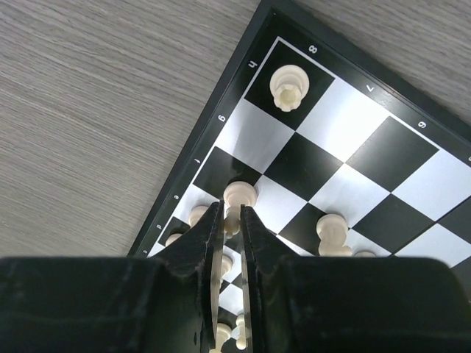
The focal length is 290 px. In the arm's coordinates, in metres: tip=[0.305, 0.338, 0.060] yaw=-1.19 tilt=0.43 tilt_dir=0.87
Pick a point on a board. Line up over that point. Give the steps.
Board: at (369, 152)
Going straight down, the gripper lands at: (238, 191)
Gap right in the image ≈ 0.066 m
Gap up in the image ≈ 0.028 m
Image right, in the arm's axes = (cos(yaw), sin(yaw)) = (cos(-1.19), sin(-1.19)) = (0.372, -0.928)
Image up, in the arm's axes = (-sin(yaw), cos(yaw)) = (0.928, 0.372)
Move = gap right × image right + gap up × image up = 0.066 × (0.372, -0.928) + 0.028 × (0.928, 0.372) = (0.051, -0.051) m
New position = tip + move = (0.305, 0.338) + (0.051, -0.051) = (0.356, 0.287) m
Distance to move = √(0.051² + (-0.051)²) = 0.072 m
Lined up to begin with (within 0.02 m)? 0.072 ≥ 0.02, so no
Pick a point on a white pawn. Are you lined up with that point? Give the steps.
White pawn: at (333, 228)
Going straight down, the gripper lands at: (238, 191)
Gap right in the image ≈ 0.056 m
Gap up in the image ≈ -0.017 m
Image right, in the arm's axes = (cos(yaw), sin(yaw)) = (cos(-1.19), sin(-1.19)) = (0.372, -0.928)
Image up, in the arm's axes = (-sin(yaw), cos(yaw)) = (0.928, 0.372)
Move = gap right × image right + gap up × image up = 0.056 × (0.372, -0.928) + (-0.017) × (0.928, 0.372) = (0.005, -0.058) m
New position = tip + move = (0.305, 0.338) + (0.005, -0.058) = (0.310, 0.280) m
Distance to move = √(0.005² + (-0.058)²) = 0.058 m
Lined up (within 0.02 m)? 0.058 ≥ 0.02, so no
